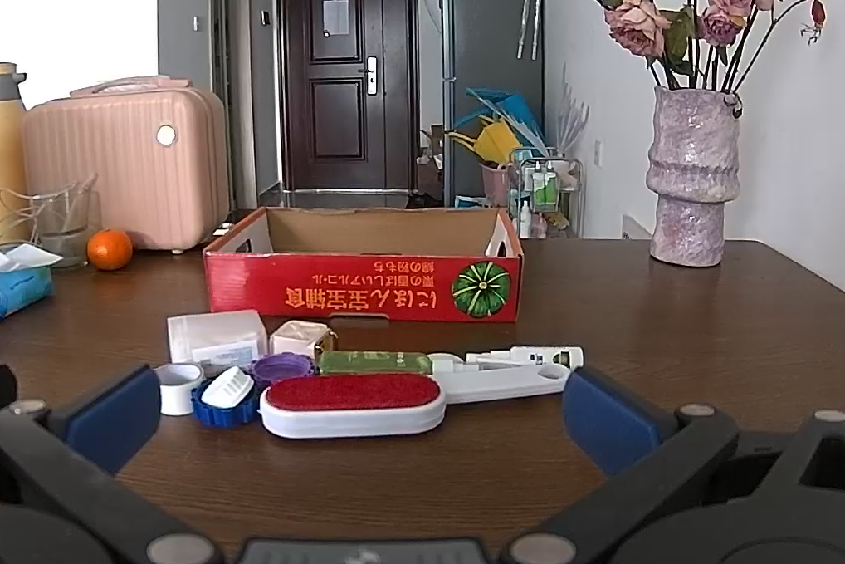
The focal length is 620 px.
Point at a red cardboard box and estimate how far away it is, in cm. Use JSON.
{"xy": [295, 263], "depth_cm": 62.7}
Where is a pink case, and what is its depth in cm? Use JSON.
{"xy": [152, 139], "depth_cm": 83.2}
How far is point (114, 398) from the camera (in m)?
0.110
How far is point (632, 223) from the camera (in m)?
1.685
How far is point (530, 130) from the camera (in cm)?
270.3
